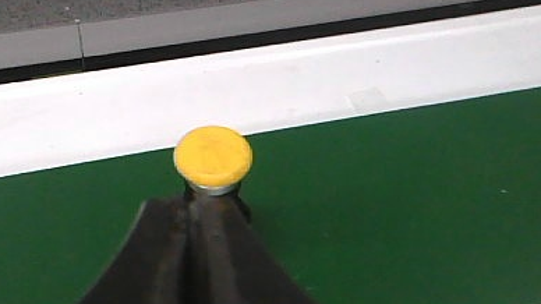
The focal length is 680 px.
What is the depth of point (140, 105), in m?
0.56
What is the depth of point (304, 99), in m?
0.56
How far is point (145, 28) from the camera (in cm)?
58.3
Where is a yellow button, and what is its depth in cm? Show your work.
Position in the image: (211, 156)
Edges: (174, 156), (251, 156)
Span in the image = 251 − 174 = 77 px
Real span ≈ 3.5 cm
Depth = focal length × real span / span in the image = 680 × 3.5 / 77 = 30.9 cm
